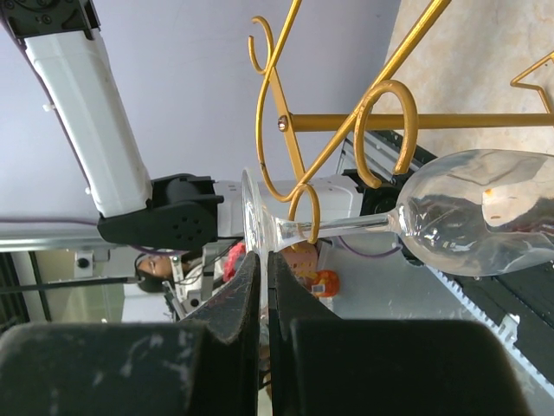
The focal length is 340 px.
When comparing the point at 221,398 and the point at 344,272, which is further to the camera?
the point at 344,272

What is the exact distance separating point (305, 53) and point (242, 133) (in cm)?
19.9

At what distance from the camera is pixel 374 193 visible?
1.523 feet

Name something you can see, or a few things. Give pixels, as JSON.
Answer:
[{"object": "wine glass", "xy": [467, 217]}]

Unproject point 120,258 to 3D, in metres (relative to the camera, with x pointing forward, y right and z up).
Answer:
(0.767, -0.355, -0.109)

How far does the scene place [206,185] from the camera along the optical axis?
42.8 cm

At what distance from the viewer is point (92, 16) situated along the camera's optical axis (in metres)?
0.313

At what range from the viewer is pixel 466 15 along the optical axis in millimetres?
463

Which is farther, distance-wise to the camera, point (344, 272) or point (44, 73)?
point (344, 272)

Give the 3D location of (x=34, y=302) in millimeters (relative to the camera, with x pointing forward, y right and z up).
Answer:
(3660, -2651, -995)

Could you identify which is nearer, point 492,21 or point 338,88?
point 492,21

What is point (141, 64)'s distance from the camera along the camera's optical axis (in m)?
0.594

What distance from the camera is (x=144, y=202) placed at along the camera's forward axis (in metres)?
0.380

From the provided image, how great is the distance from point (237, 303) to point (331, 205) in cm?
37.1

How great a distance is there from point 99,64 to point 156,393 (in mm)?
356

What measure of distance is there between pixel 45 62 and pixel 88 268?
0.553 m

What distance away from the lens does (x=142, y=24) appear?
0.560m

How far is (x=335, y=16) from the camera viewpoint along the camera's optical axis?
622 mm
